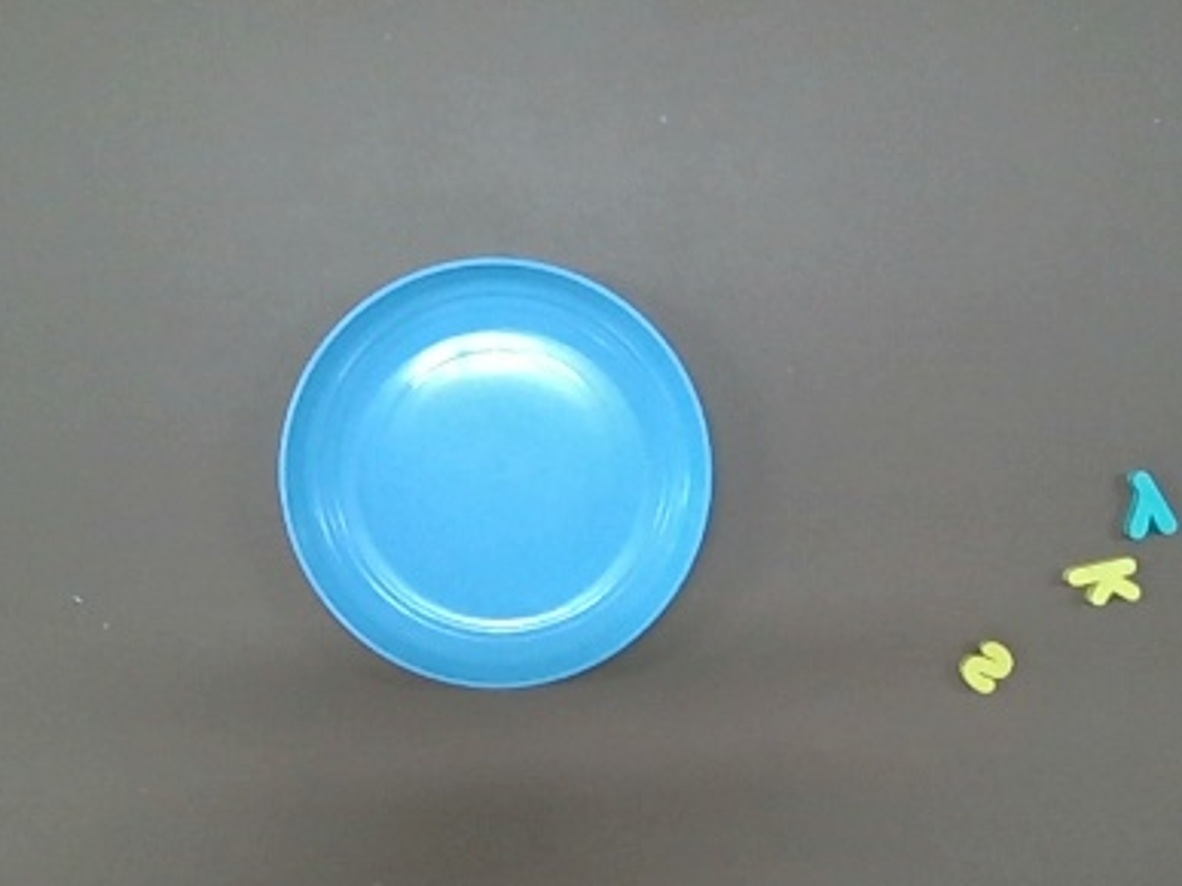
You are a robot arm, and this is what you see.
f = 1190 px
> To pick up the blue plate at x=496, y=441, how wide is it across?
19.6 cm
